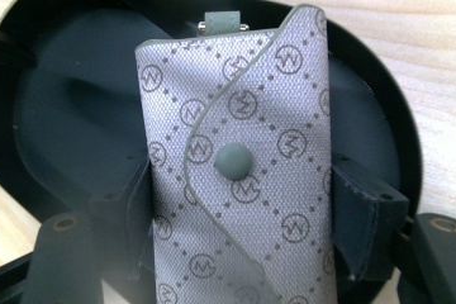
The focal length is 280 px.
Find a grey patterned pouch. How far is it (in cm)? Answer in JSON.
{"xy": [240, 171], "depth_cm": 7.7}
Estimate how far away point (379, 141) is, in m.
0.116
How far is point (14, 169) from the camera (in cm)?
21.4
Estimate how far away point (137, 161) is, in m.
0.087
